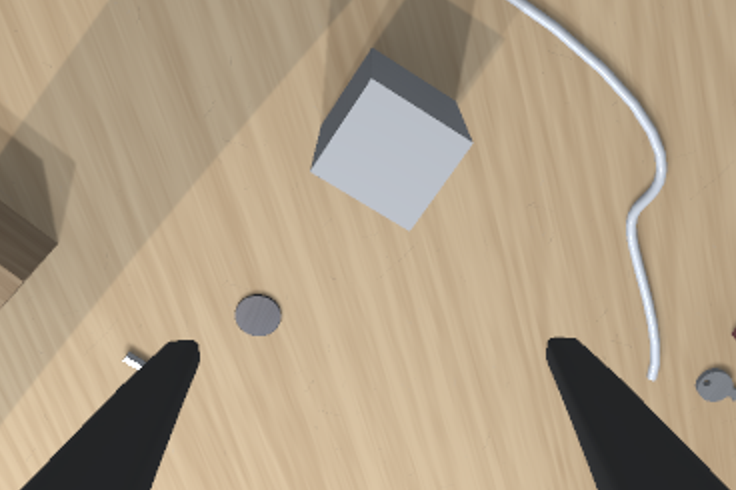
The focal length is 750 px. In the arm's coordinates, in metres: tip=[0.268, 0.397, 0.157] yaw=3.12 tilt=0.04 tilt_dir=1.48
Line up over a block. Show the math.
Block: at (391, 141)
Going straight down, the gripper lands at: (373, 103)
Offset right in the picture ≈ 0.006 m
Offset up in the picture ≈ -0.015 m
Picture right, in the arm's axes = (cos(yaw), sin(yaw)) = (cos(3.12), sin(3.12)) = (-1.000, 0.022)
Picture up, in the arm's axes = (-sin(yaw), cos(yaw)) = (-0.022, -1.000)
Move = offset right × picture right + offset up × picture up = 0.006 × (-1.000, 0.022) + (-0.015) × (-0.022, -1.000) = (-0.006, 0.015) m
New position = tip + move = (0.268, 0.397) + (-0.006, 0.015) = (0.262, 0.412) m
Distance to move = √((-0.006)² + 0.015²) = 0.016 m
Lined up to begin with (within 0.02 m)? 0.016 < 0.02, so yes
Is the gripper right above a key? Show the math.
Key: at (723, 389)
Going straight down, the gripper lands at: (373, 103)
Offset right in the picture ≈ 0.183 m
Offset up in the picture ≈ -0.171 m
Picture right, in the arm's axes = (cos(yaw), sin(yaw)) = (cos(3.12), sin(3.12)) = (-1.000, 0.022)
Picture up, in the arm's axes = (-sin(yaw), cos(yaw)) = (-0.022, -1.000)
Move = offset right × picture right + offset up × picture up = 0.183 × (-1.000, 0.022) + (-0.171) × (-0.022, -1.000) = (-0.179, 0.175) m
New position = tip + move = (0.268, 0.397) + (-0.179, 0.175) = (0.089, 0.572) m
Distance to move = √((-0.179)² + 0.175²) = 0.250 m
Lined up (within 0.02 m)? 0.250 ≥ 0.02, so no
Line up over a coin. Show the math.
Coin: at (259, 315)
Going straight down, the gripper lands at: (373, 103)
Offset right in the picture ≈ -0.058 m
Offset up in the picture ≈ -0.127 m
Picture right, in the arm's axes = (cos(yaw), sin(yaw)) = (cos(3.12), sin(3.12)) = (-1.000, 0.022)
Picture up, in the arm's axes = (-sin(yaw), cos(yaw)) = (-0.022, -1.000)
Move = offset right × picture right + offset up × picture up = -0.058 × (-1.000, 0.022) + (-0.127) × (-0.022, -1.000) = (0.061, 0.126) m
New position = tip + move = (0.268, 0.397) + (0.061, 0.126) = (0.329, 0.523) m
Distance to move = √(0.061² + 0.126²) = 0.140 m
Lined up to begin with (within 0.02 m)? 0.140 ≥ 0.02, so no
